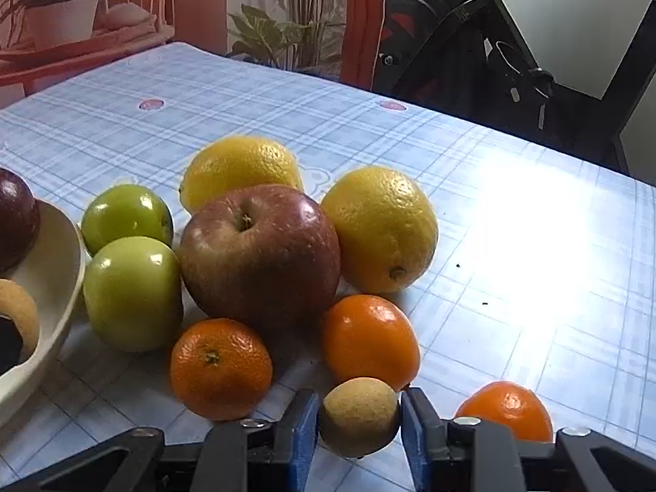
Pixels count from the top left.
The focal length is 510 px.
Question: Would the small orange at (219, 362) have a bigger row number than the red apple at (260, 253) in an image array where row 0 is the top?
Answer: Yes

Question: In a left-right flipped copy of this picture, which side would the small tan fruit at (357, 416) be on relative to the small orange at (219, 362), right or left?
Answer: Left

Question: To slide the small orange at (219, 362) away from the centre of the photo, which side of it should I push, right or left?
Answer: Right

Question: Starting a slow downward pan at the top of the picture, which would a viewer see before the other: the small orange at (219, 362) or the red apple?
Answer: The red apple

